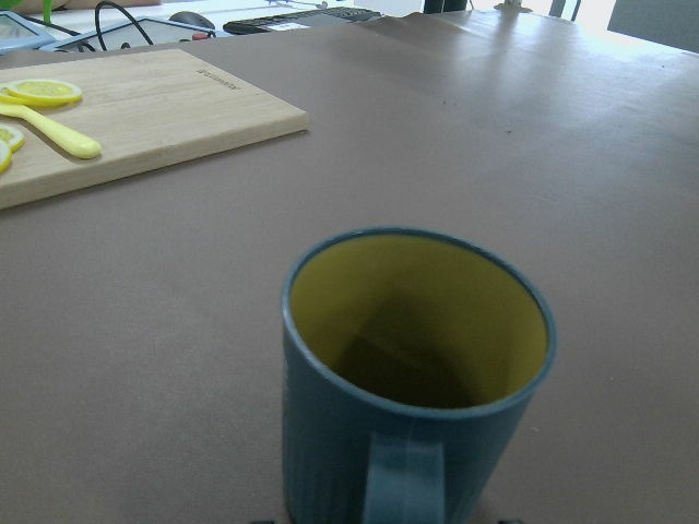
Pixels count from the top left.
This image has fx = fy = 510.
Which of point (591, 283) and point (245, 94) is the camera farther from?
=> Point (245, 94).
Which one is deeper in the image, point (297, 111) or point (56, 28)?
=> Point (56, 28).
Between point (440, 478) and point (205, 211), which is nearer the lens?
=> Point (440, 478).
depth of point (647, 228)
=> 406mm.
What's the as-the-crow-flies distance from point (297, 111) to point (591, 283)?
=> 301mm.
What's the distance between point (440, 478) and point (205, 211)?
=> 284mm.
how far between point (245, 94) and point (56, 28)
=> 753mm.
